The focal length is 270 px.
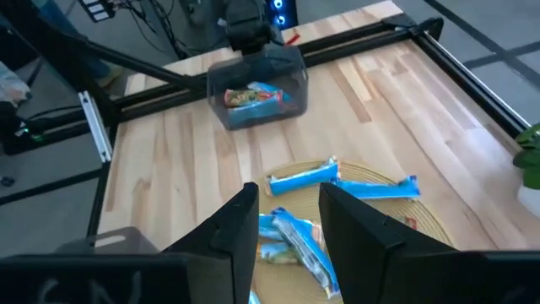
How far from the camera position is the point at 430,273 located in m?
0.045

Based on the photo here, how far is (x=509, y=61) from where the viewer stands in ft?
5.360

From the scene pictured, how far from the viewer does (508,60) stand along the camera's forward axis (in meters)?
1.640

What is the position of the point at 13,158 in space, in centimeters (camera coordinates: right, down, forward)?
(-185.9, 6.6, 198.8)

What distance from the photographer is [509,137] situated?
0.441 metres

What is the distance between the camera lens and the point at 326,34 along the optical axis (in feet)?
2.293

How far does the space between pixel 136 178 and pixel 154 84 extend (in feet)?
0.930

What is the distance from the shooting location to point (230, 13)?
53.9 cm

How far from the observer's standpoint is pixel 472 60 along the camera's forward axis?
1.693 meters

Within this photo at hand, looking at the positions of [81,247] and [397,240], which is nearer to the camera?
[397,240]

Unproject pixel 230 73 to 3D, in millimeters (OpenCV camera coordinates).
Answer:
(-82, -166, 604)

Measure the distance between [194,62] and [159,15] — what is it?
992 millimetres

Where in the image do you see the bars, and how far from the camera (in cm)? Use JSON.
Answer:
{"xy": [297, 238], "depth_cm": 36.8}

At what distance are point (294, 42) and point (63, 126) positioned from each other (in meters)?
0.621

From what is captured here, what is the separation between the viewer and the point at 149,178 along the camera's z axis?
0.535 metres

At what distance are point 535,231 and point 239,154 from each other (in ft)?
1.477

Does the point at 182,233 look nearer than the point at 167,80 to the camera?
Yes

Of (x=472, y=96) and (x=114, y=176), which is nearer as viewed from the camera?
(x=472, y=96)
